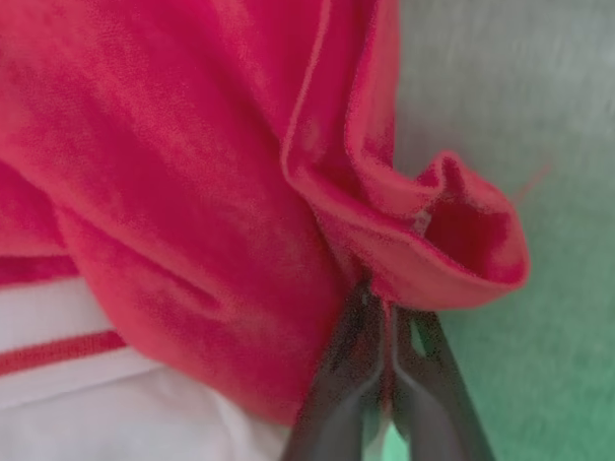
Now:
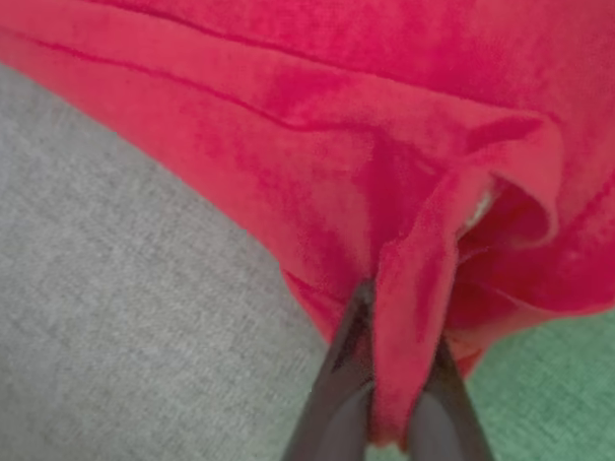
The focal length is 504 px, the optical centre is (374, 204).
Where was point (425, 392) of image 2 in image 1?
on the gripper
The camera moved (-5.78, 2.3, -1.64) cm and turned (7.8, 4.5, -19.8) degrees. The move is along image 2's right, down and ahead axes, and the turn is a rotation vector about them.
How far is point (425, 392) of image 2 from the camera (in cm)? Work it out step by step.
Same point in image 1: it moves with the camera, so can't triangulate
Estimated depth ≈ 7.1 cm
